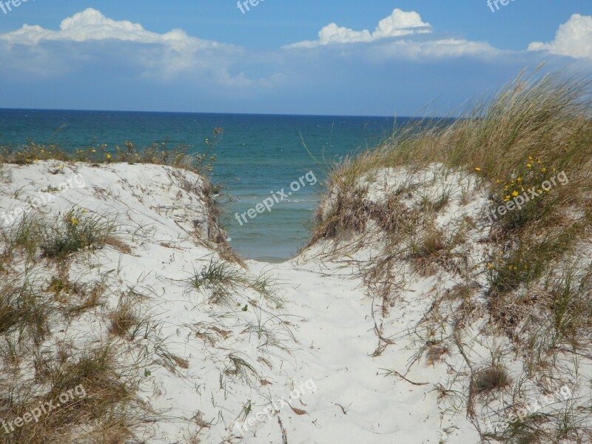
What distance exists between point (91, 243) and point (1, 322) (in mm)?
1160

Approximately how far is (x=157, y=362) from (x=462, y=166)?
418 cm

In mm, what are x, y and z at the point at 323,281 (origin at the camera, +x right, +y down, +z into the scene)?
(311, 667, 5355)

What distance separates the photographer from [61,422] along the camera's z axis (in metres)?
2.93

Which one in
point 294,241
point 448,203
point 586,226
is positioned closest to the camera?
point 586,226

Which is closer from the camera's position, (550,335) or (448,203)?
(550,335)

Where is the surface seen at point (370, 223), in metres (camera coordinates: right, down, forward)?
(0.92, 0.02, 5.93)

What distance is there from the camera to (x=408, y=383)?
380cm

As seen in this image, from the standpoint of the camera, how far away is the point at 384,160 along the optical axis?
6551 millimetres

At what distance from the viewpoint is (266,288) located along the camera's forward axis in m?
4.87

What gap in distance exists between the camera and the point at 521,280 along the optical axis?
4.15 m

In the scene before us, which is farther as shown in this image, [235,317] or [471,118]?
[471,118]

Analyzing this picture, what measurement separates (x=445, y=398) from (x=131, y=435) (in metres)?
2.23

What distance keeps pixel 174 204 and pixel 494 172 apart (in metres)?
4.12

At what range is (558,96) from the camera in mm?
6074

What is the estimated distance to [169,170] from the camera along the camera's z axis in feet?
23.2

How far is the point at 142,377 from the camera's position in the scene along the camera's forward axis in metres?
3.37

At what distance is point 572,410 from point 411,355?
1233mm

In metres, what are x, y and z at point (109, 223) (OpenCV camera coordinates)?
(-1.93, 0.02, 4.95)

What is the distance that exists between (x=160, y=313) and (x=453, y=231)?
3.06 metres

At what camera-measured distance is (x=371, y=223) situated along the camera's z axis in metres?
5.92

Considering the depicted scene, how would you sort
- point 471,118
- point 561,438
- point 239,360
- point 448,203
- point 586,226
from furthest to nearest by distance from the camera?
point 471,118 > point 448,203 > point 586,226 > point 239,360 > point 561,438
